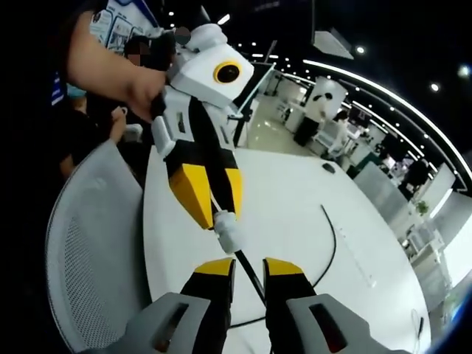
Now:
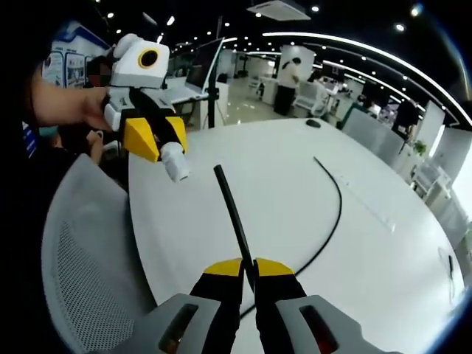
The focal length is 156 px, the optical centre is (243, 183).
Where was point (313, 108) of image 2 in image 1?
[331, 148]
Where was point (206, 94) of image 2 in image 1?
[241, 115]
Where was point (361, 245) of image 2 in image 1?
[340, 294]
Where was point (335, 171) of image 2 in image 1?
[337, 222]
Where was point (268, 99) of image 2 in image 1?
[291, 127]
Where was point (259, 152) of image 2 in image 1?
[275, 187]
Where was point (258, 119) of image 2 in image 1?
[276, 143]
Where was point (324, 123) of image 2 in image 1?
[339, 169]
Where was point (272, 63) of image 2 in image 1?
[303, 91]
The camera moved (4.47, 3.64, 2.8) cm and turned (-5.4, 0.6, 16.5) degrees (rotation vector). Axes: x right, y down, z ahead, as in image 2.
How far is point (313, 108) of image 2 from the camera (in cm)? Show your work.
Same point in image 1: (331, 148)
Lens distortion: too large to triangulate
Depth ≈ 228.5 cm
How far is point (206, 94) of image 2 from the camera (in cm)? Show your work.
Same point in image 1: (241, 115)
Lens distortion: too large to triangulate
Depth ≈ 51.3 cm
